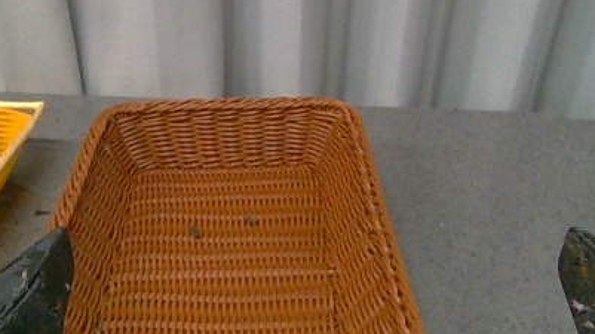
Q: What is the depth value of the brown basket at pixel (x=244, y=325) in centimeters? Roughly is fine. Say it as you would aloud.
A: forty centimetres
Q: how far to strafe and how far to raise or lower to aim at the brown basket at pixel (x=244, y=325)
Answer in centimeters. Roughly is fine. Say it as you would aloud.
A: left two centimetres and down twenty-six centimetres
